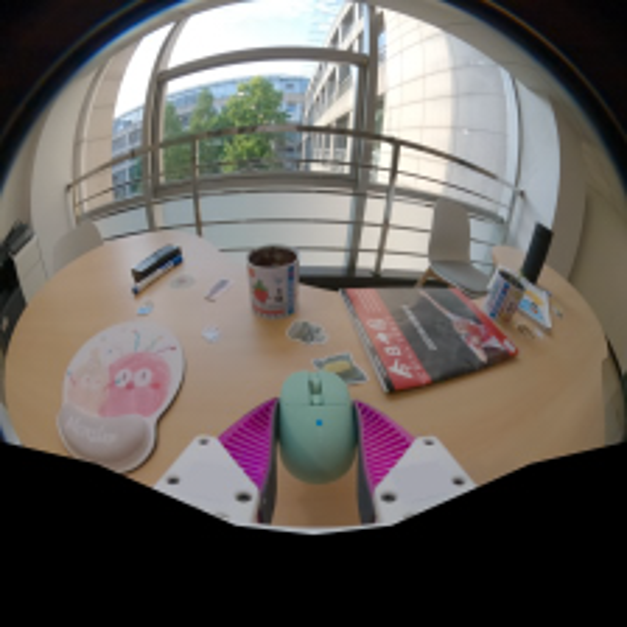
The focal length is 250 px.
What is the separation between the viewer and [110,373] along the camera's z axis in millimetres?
231

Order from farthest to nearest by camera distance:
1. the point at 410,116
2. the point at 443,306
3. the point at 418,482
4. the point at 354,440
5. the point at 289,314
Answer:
the point at 410,116, the point at 443,306, the point at 289,314, the point at 354,440, the point at 418,482

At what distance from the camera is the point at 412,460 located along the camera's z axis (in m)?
0.082

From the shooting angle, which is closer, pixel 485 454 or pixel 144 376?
pixel 485 454

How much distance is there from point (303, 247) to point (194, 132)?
1161 millimetres

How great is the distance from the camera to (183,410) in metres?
0.221

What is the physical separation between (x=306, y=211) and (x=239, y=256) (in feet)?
1.885

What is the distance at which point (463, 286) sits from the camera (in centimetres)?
108.0

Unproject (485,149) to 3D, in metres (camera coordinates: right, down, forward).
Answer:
(1.544, -1.465, 1.366)

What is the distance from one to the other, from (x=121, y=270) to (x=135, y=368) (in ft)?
1.219

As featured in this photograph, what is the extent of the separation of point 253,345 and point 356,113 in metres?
1.623

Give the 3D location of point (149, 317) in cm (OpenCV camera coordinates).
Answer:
(-26.7, 0.8, 33.3)

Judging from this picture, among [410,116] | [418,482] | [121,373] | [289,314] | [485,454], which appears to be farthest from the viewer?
[410,116]

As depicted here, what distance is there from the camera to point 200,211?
140.0 centimetres

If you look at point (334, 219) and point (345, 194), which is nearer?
point (345, 194)

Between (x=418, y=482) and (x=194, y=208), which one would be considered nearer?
(x=418, y=482)

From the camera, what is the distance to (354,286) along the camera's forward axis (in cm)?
184.0

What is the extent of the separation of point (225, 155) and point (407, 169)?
1213 millimetres

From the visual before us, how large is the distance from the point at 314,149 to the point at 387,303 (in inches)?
54.97

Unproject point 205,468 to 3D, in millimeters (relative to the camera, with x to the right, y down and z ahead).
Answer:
(-42, 61, 73)

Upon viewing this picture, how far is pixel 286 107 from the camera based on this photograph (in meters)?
1.111

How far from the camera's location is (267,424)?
0.381 feet

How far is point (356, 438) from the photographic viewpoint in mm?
124
